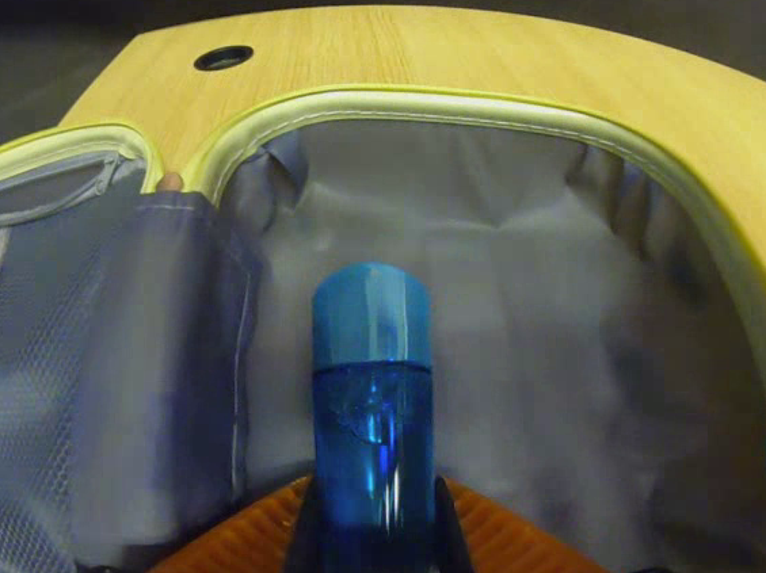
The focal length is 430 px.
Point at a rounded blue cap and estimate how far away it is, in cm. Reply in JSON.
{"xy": [391, 329], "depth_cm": 14.4}
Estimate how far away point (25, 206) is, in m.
0.183
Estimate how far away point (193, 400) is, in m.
0.122
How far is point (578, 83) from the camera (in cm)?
37.9
